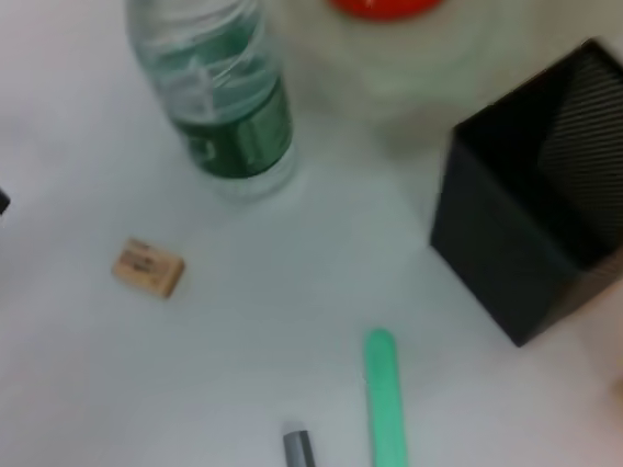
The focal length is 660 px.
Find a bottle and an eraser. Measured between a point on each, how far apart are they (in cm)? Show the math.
Bottle: pixel (204, 54), depth: about 26.7 cm
Eraser: pixel (145, 268), depth: about 35.0 cm
Gap across the image: about 9.7 cm
Depth gap = 35.0 - 26.7 = 8.3 cm
Total distance = sqrt(gap across the image^2 + depth gap^2) = sqrt(9.7^2 + 8.3^2) = 12.8 cm
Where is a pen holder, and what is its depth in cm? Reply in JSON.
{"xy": [581, 164], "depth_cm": 31.6}
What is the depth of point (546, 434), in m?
0.313
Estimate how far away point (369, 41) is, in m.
0.405
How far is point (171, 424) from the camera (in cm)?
32.8
